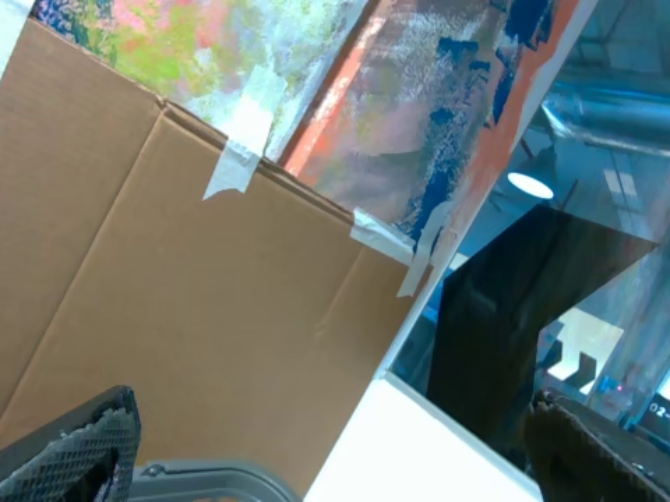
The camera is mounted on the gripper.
- Determine whether the spot at (41, 101) is located at a distance greater than 10 inches from the camera. True or false?
- true
- Let me know the depth of the spot at (538, 122). Use inches.
- ~34.7 inches
- i need the depth for the spot at (505, 99)
Use inches.
- ~32.7 inches
- How far back from the lens is the spot at (644, 117)? Use inches.
- ~30.3 inches
